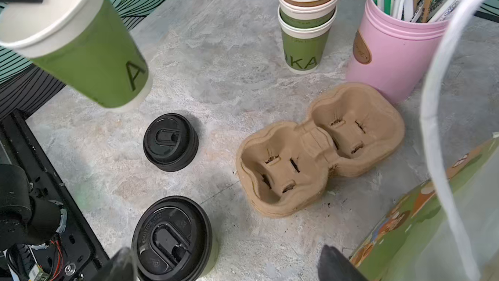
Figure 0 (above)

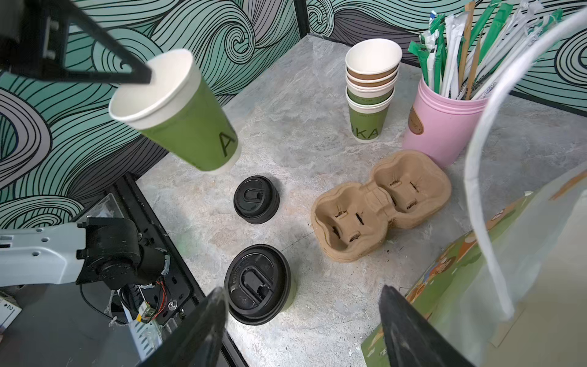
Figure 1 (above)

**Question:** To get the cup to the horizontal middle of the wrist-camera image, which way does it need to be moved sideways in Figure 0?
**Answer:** Right.

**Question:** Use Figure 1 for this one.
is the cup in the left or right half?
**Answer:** Left.

